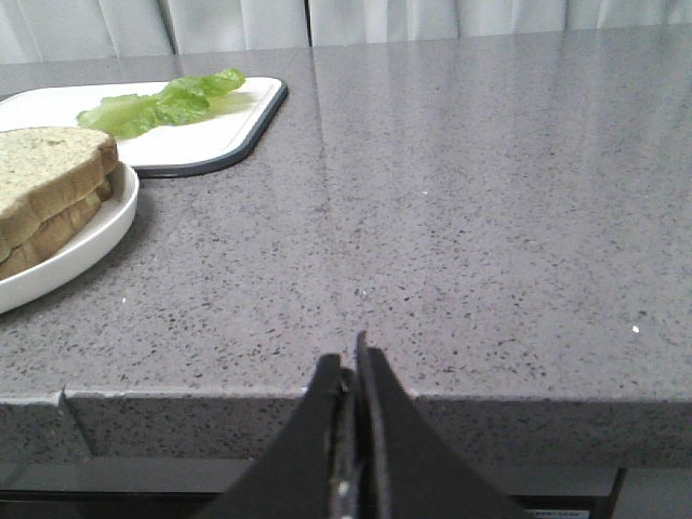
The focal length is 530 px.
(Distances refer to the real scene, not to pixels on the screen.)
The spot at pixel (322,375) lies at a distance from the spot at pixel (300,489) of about 3.4 centimetres.
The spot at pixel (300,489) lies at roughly 6.7 centimetres from the camera.
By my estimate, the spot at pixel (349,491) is 9.6 centimetres from the camera.
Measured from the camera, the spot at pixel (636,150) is 36.0 centimetres away.
